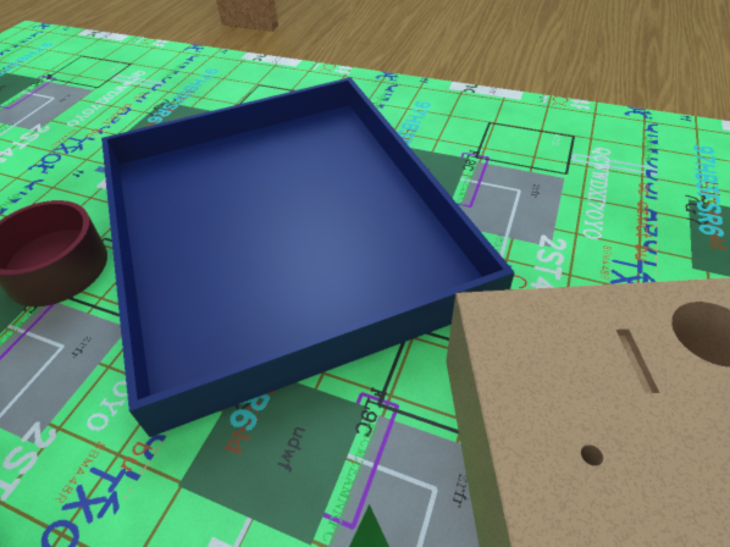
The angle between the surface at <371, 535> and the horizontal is 79 deg.
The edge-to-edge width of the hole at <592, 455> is 0.6 centimetres.
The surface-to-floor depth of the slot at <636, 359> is 0.4 centimetres.
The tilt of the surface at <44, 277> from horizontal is 89 deg.
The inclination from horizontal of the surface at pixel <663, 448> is 0 deg.
